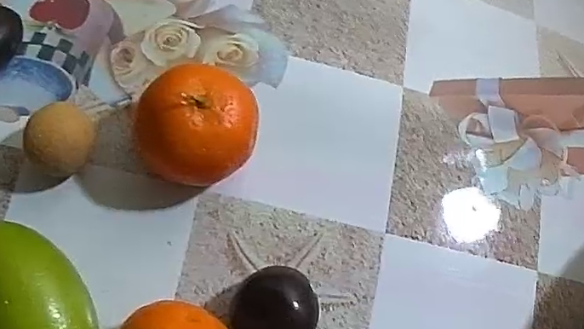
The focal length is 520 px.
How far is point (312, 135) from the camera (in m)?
0.189
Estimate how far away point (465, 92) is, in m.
0.200
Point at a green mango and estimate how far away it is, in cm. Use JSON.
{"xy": [33, 306], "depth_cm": 13.4}
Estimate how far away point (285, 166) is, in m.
0.186
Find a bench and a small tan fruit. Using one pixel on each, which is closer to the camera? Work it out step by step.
Bench: pixel (452, 31), depth ≈ 20.7 cm
Small tan fruit: pixel (59, 139), depth ≈ 16.0 cm
Compare the depths: 16.0 < 20.7
Closer to the camera: small tan fruit
